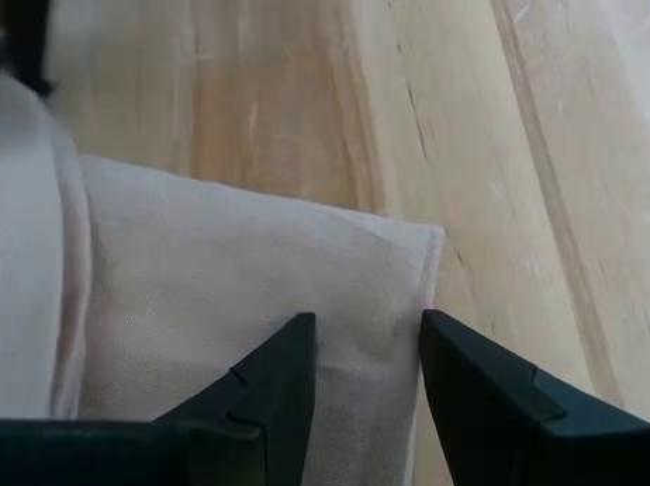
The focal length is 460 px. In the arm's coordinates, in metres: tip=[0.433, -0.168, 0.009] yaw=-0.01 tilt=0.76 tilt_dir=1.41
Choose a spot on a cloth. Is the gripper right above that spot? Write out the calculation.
Cloth: at (90, 276)
Spot straight below the gripper: (368, 340)
Offset right in the image ≈ -0.072 m
Offset up in the image ≈ 0.016 m
Image right, in the arm's axes = (cos(yaw), sin(yaw)) = (cos(-0.01), sin(-0.01)) = (1.000, -0.010)
Image up, in the arm's axes = (-sin(yaw), cos(yaw)) = (0.010, 1.000)
Move = offset right · image right + offset up · image up = -0.072 · (1.000, -0.010) + 0.016 · (0.010, 1.000) = (-0.072, 0.017) m
New position = tip + move = (0.433, -0.168) + (-0.072, 0.017) = (0.361, -0.151) m
Distance to move = √((-0.072)² + 0.017²) = 0.074 m
Lined up (within 0.02 m)? 0.074 ≥ 0.02, so no
